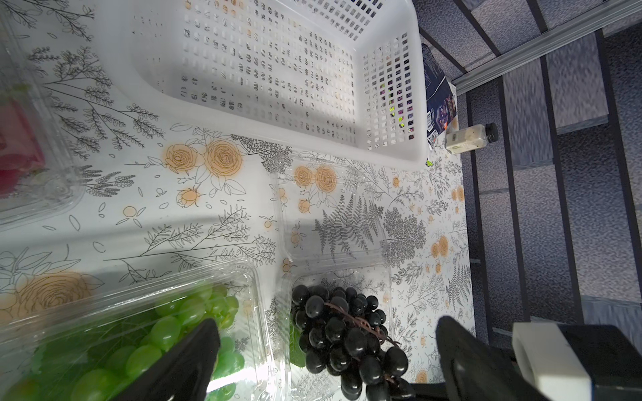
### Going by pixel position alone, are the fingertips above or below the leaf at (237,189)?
Below.

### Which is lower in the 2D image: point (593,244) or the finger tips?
The finger tips.

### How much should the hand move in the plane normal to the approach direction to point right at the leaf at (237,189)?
Left by 0.101 metres; down by 0.022 metres.

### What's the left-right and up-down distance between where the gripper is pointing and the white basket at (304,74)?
Left by 0.029 metres; up by 0.092 metres.

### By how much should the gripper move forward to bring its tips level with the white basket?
0.308 metres.

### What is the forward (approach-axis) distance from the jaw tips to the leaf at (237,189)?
0.177 metres.

